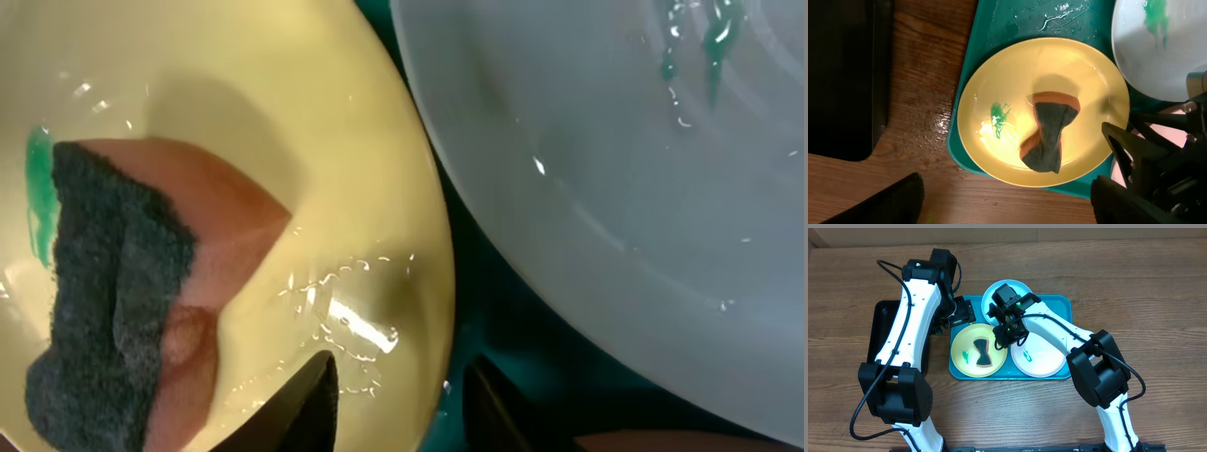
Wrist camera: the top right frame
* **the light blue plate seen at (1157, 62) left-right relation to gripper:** right
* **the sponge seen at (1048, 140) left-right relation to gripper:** right
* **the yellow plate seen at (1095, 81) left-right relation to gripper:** right
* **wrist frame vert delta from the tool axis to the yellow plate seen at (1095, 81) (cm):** 0.7 up
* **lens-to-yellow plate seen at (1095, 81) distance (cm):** 21.9
